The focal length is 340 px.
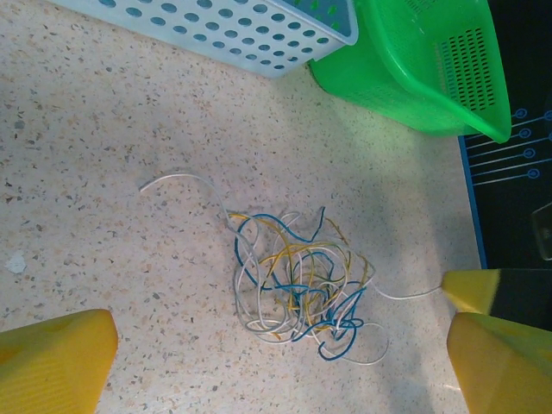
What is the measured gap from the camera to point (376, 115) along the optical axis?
1.384 ft

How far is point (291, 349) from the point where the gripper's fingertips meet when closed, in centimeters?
19.1

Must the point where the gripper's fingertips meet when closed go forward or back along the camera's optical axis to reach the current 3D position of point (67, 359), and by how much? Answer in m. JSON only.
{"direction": "back", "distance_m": 0.018}

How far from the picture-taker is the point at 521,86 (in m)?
0.593

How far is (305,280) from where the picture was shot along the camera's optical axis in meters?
0.290

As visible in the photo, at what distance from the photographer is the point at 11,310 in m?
0.157

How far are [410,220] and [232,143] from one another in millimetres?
282

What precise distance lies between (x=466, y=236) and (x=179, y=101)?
517mm

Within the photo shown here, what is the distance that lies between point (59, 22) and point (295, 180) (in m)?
0.198

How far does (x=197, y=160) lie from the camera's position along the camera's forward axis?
0.780 ft

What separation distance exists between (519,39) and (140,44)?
2.210ft

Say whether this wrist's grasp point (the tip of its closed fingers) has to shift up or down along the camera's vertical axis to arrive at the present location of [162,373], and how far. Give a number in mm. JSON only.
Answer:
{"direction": "down", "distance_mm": 65}

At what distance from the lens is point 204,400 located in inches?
8.35

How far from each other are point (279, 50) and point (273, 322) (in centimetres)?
20.7

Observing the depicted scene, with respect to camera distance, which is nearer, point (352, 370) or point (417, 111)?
point (352, 370)

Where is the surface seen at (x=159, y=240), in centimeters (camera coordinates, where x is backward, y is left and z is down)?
(-21.1, 7.3, 2.1)

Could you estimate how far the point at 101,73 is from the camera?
0.203 metres

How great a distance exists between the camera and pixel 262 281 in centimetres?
25.8

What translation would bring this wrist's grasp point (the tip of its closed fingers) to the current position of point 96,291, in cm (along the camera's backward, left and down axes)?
(-8.9, 9.9, 1.2)

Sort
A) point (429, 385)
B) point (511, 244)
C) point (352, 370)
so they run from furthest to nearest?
point (511, 244)
point (429, 385)
point (352, 370)

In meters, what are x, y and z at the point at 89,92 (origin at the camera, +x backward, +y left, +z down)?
(-0.197, 0.110, -0.067)

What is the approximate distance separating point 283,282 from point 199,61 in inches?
7.24

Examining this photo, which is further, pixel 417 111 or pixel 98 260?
pixel 417 111

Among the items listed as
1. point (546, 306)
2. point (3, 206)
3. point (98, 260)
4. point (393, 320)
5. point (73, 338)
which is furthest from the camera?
point (393, 320)

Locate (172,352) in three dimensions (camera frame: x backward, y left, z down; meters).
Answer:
(-0.204, 0.064, 0.089)

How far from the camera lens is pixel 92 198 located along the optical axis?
0.619ft

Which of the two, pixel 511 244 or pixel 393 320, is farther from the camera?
pixel 511 244
